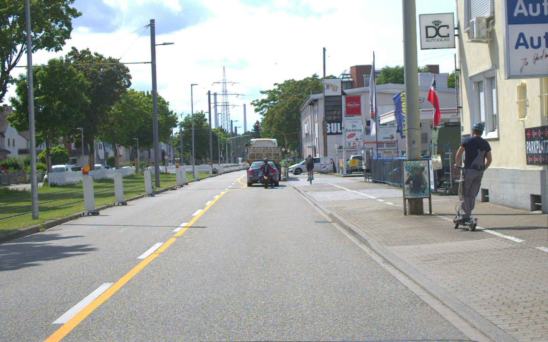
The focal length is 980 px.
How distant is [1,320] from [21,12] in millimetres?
45068

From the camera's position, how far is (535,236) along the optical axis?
15.9 metres

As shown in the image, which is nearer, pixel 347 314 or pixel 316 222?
pixel 347 314

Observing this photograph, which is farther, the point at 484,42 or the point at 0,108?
the point at 0,108

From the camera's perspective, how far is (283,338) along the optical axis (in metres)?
8.02

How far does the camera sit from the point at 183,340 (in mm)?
7893

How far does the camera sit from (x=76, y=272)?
13269 millimetres

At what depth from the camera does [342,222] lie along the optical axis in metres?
23.7

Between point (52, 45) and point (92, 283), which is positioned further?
point (52, 45)

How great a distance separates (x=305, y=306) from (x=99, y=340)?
2.52 meters

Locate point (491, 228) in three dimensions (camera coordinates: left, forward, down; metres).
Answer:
(-3.98, 17.81, 1.11)

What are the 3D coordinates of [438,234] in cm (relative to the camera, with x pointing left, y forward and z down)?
(-297, 1747, 120)

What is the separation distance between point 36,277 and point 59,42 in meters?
45.6

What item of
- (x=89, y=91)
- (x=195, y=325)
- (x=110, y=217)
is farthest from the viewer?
(x=89, y=91)

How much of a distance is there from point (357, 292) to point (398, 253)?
4.24 metres

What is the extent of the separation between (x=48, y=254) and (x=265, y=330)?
29.1ft

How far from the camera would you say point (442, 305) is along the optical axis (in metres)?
10.0

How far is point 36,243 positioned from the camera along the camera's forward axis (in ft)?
63.5

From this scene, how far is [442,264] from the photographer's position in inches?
525

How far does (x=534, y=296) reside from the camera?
10010 millimetres

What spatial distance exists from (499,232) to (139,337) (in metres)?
10.3

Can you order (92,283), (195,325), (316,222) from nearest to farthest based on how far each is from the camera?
(195,325), (92,283), (316,222)

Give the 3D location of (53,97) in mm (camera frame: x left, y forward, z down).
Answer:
(15946, 71305, -5099)
